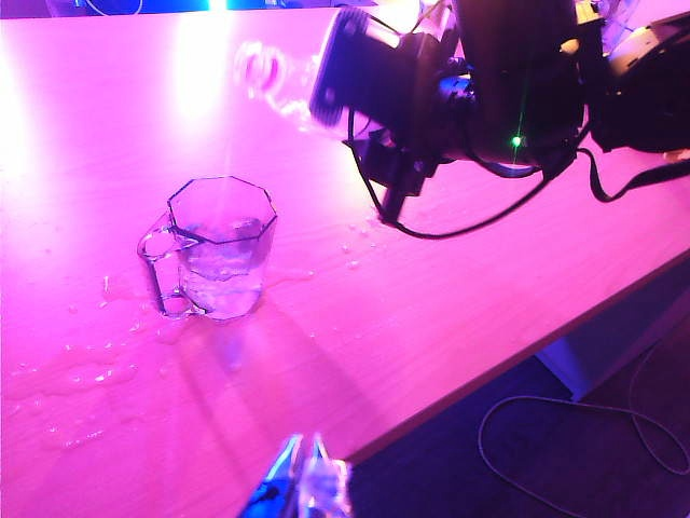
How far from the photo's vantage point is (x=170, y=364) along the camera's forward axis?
39.3 cm

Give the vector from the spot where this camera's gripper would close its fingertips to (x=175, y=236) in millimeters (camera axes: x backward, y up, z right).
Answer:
(-258, 55, -120)

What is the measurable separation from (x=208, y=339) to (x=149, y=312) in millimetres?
58

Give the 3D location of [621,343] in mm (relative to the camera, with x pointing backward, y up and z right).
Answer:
(-1314, -223, 714)

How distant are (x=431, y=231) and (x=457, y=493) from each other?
0.939 metres

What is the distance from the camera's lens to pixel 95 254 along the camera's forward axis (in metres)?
0.456

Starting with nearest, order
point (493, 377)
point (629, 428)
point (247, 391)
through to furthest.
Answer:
point (247, 391) → point (493, 377) → point (629, 428)

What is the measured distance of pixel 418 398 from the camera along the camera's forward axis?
0.415m

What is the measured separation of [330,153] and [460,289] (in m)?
0.262

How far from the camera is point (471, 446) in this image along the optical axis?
4.426 ft

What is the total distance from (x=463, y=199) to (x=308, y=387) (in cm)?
34.8

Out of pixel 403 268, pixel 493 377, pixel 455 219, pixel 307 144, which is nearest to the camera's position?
pixel 493 377

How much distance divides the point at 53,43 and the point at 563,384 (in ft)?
5.115

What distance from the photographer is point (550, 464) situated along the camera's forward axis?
1.359m

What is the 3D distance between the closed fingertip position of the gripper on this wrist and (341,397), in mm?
315

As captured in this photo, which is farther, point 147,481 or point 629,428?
point 629,428

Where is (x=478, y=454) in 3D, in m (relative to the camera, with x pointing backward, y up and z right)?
(-1.338, -0.529, 0.337)

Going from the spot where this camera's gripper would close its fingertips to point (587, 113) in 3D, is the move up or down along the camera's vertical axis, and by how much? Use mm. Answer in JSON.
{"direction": "up", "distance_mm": 124}

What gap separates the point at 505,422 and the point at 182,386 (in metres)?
1.244

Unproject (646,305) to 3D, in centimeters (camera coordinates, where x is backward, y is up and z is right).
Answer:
(-121.9, -11.3, 72.3)

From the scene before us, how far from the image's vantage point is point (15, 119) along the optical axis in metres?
0.573

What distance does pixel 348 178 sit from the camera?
62.0 centimetres

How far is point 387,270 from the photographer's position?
1.697 feet

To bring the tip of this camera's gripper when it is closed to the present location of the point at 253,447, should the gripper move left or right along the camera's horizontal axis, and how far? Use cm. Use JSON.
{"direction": "left", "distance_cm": 6.4}

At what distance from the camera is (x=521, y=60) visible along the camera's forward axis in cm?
27.4

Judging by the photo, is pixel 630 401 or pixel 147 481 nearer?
pixel 147 481

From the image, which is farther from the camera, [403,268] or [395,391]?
[403,268]
